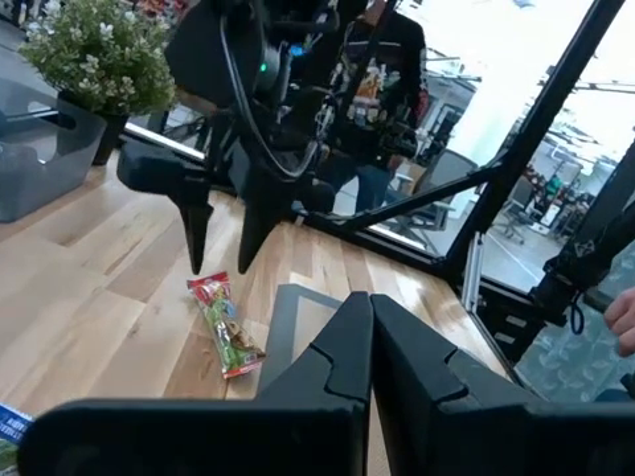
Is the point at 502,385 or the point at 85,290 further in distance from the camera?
the point at 85,290

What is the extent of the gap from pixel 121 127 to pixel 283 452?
0.61 meters

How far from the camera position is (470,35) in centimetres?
345.0

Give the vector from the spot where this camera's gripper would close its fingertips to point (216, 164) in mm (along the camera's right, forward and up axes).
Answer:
(-100, 257, 82)

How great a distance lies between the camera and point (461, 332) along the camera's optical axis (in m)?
0.62

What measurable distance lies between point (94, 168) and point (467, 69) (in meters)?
3.56

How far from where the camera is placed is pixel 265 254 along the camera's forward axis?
0.58 m

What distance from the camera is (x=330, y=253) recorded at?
2.250ft

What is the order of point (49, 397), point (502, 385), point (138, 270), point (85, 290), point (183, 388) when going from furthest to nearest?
point (138, 270), point (85, 290), point (183, 388), point (49, 397), point (502, 385)

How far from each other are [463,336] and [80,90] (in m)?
0.58

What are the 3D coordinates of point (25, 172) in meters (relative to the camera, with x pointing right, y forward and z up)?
(-0.264, 0.397, 0.059)

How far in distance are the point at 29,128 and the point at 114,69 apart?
0.427 ft

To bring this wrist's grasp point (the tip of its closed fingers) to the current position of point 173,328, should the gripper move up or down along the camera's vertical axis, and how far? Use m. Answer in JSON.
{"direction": "down", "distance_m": 0.059}

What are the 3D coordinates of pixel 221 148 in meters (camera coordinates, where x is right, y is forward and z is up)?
(-0.079, 0.361, 0.074)

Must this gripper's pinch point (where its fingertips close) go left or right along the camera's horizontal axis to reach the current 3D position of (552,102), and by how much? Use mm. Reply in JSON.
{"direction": "right", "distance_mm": 376}

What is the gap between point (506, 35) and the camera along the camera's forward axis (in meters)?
3.39

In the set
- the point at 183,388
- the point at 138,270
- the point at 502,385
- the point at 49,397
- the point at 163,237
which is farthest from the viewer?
the point at 163,237

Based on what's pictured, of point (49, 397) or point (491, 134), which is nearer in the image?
point (49, 397)

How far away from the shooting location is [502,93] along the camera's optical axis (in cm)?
349.4

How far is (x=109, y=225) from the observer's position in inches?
19.16

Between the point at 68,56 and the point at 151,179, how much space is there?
276 millimetres

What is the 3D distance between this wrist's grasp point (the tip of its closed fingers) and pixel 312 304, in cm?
41.0

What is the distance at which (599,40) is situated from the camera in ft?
2.13

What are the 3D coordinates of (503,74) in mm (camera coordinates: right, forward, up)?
(1537, 3465, 1350)

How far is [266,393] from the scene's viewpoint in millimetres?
61

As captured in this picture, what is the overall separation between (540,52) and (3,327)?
397.8cm

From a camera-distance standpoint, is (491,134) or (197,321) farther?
(491,134)
